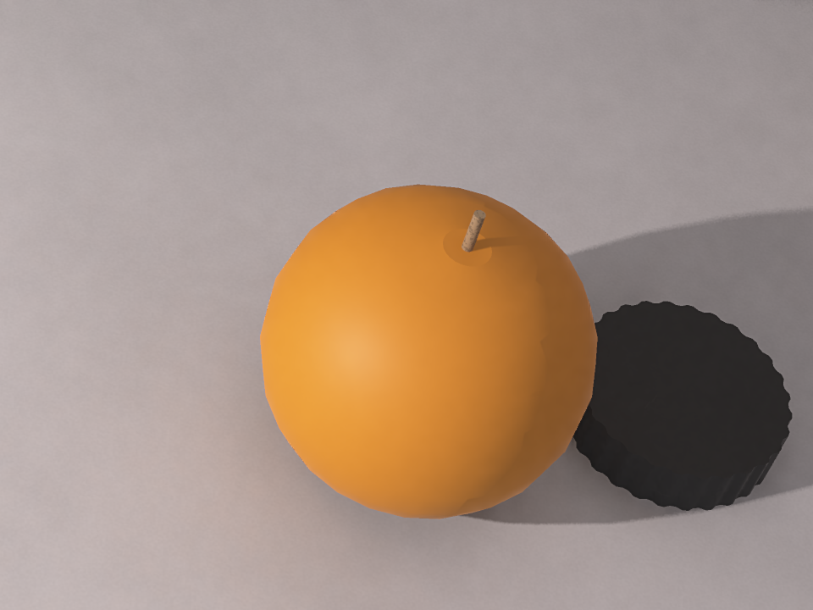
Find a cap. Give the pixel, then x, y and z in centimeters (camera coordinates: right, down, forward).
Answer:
(682, 407), at (6.5, 2.4, 52.0)

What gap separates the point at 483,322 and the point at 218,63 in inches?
6.25

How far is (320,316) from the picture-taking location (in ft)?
1.50

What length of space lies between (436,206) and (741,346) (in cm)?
10.7

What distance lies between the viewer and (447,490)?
0.46m

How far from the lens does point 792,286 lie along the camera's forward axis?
57.5cm

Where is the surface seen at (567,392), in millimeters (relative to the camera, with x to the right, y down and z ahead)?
(34, 18, 464)

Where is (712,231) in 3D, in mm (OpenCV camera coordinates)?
(81, -19, 582)

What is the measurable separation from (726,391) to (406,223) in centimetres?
10.7

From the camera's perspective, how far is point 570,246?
0.57 metres

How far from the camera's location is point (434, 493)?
0.46 m

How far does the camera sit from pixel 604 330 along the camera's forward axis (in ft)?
1.74

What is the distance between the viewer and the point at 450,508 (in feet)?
1.54

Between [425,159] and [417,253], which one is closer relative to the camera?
[417,253]

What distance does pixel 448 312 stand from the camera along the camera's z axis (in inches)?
17.73

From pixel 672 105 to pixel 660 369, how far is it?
0.11 m

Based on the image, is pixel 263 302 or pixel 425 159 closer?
pixel 263 302

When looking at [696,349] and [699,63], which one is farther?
[699,63]
